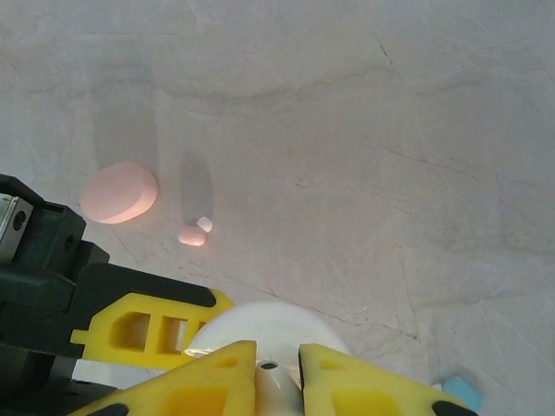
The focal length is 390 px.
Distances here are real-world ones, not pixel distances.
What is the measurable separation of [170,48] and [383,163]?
0.680 feet

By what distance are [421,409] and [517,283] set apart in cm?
21.4

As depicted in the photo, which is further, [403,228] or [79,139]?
[79,139]

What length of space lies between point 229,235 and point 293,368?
0.663 feet

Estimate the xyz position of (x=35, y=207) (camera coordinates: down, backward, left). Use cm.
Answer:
(0.0, -12.1, 7.7)

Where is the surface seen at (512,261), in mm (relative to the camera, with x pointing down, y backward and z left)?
(33, -238, -144)

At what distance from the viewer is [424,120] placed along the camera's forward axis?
10.53 inches

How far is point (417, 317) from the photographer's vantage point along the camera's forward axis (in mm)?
246

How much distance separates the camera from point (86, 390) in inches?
5.15

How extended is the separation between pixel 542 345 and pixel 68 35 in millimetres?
455

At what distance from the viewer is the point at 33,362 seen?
0.115 meters

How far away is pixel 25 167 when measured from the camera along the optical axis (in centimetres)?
35.4

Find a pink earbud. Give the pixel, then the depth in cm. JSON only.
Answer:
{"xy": [193, 236], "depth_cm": 28.5}

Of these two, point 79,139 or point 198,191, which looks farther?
point 79,139

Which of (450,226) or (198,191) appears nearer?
(450,226)

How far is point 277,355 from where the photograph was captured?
0.095 metres

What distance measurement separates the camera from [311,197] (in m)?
0.278

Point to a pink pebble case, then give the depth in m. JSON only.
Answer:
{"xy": [119, 191], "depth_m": 0.293}

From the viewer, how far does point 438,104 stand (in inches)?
10.50
